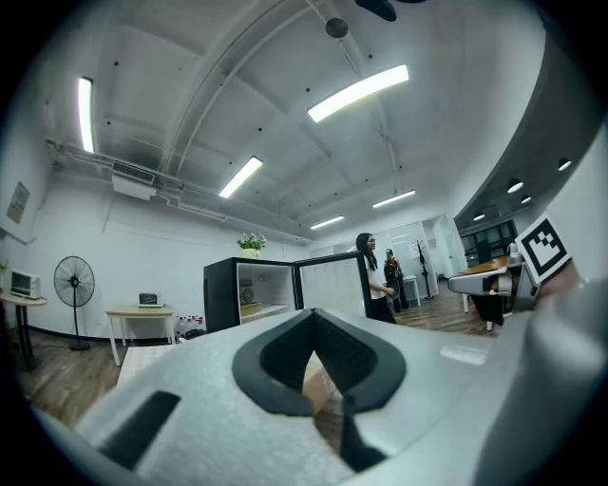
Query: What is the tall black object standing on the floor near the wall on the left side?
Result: It is a pedestal fan.
Query: Which is at a greater distance from the camera, the point at (204, 121) or the point at (251, 213)?
Result: The point at (251, 213).
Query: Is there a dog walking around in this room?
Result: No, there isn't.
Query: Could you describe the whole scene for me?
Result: This is a wide fisheye view of a bright indoor room with white walls, a wood-look floor and long ceiling lights. A gripper with dark fingers fills the foreground, and behind it is a black cabinet-like unit with its door open and a plant on top. Two people are in the background, and small tables and other furnishings are set around the room.
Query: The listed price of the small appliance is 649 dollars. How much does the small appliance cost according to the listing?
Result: It costs 649 dollars.
Query: Would you say the point at (404, 164) lies more than 200 centimetres from where the camera is?
Result: Yes.
Query: what depth is the container near (250, 308) at
No need to be exact. Spell it out.
Result: Sixty-five centimetres.
